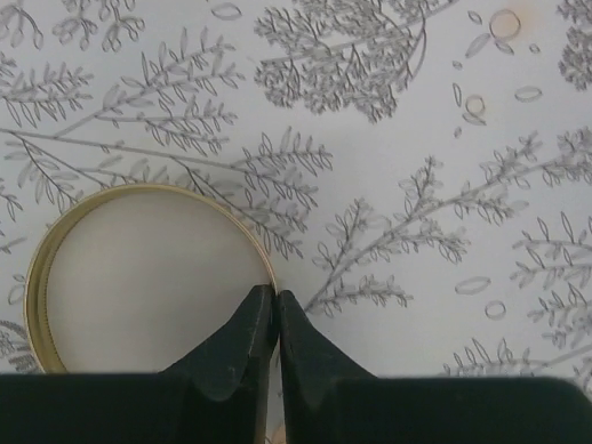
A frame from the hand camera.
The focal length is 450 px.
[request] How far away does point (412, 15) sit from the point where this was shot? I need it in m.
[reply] I'd say 0.145 m.
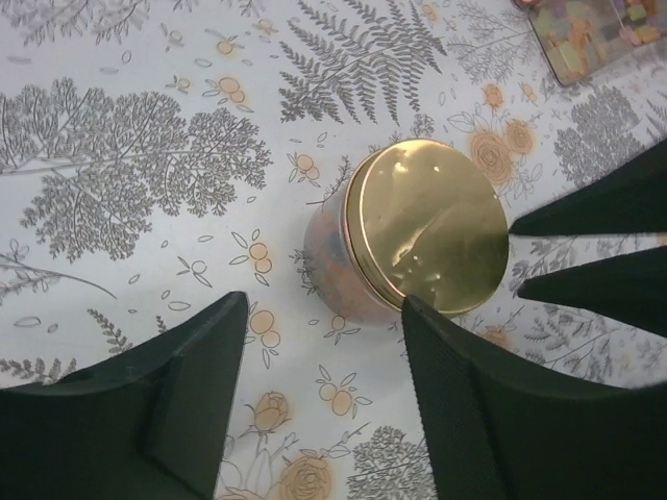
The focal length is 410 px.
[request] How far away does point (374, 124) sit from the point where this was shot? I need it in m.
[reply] I'd say 0.265 m.
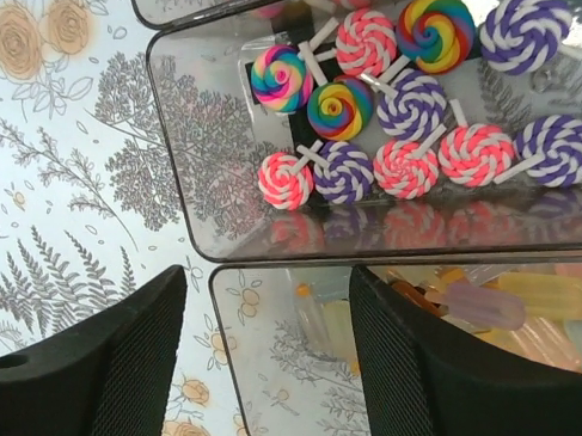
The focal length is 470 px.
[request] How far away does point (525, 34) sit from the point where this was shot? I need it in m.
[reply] I'd say 0.155 m.
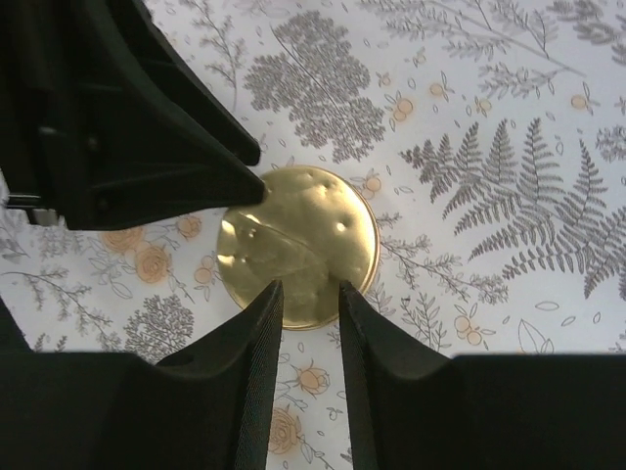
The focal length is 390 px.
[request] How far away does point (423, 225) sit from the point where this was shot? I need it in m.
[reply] I'd say 0.248 m.
